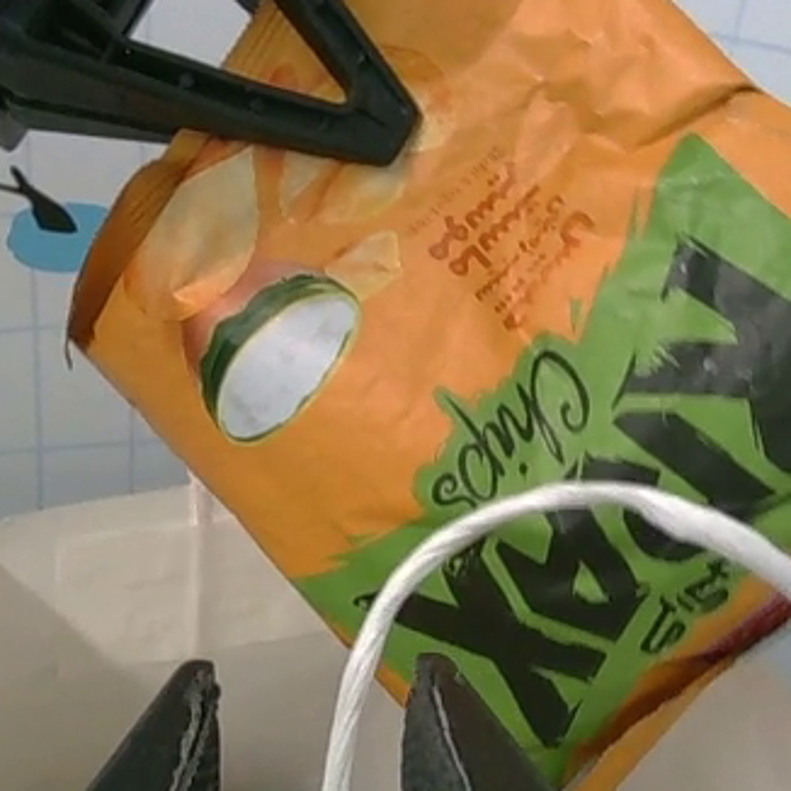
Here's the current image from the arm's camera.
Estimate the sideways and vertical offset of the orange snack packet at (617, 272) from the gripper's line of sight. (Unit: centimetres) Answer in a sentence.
To face the orange snack packet at (617, 272) head-on, the hand should translate 5.6 centimeters right and 1.1 centimeters up.
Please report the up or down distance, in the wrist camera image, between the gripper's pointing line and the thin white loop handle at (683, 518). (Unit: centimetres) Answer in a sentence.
Relative to where the jaws point in the wrist view, the thin white loop handle at (683, 518) is 0.7 centimeters up.
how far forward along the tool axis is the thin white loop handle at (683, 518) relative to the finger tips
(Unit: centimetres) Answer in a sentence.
Ignoring sideways offset, the thin white loop handle at (683, 518) is ahead of the fingertips along the gripper's pointing direction by 2.4 centimeters.
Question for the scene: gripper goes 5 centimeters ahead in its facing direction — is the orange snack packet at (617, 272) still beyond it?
yep
